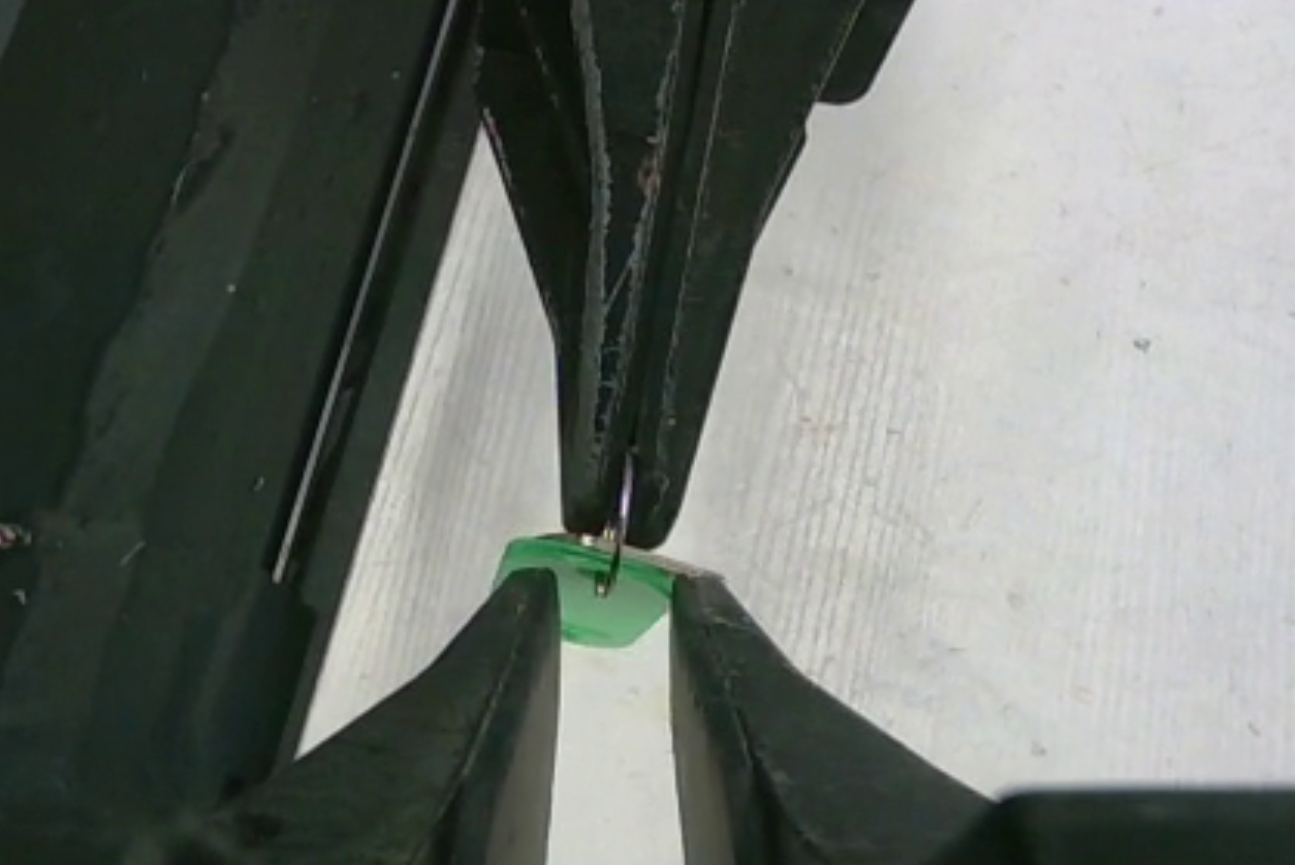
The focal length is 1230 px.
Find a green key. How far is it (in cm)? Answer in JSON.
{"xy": [599, 618], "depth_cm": 14.7}
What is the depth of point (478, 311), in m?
0.379
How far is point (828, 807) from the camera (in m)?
0.078
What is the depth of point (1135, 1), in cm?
41.6
